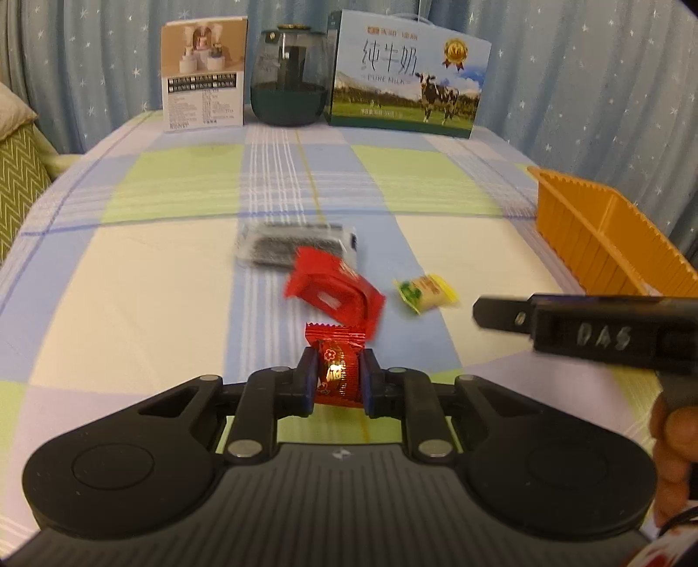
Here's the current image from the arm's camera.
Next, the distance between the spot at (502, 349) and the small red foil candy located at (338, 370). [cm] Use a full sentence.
Between the spot at (502, 349) and the small red foil candy located at (338, 370), the distance is 13.2 cm.
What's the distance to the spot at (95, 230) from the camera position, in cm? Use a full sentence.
The distance from the camera to the spot at (95, 230) is 24.6 cm.
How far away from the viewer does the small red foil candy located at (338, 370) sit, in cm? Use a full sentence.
The small red foil candy located at (338, 370) sits 14.4 cm from the camera.
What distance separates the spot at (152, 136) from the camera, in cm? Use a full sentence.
Seen from the camera, the spot at (152, 136) lies at a depth of 41.7 cm.
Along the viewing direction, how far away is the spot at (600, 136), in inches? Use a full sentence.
In this image, the depth of the spot at (600, 136) is roughly 26.0 in.
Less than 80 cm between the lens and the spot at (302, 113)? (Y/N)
Y
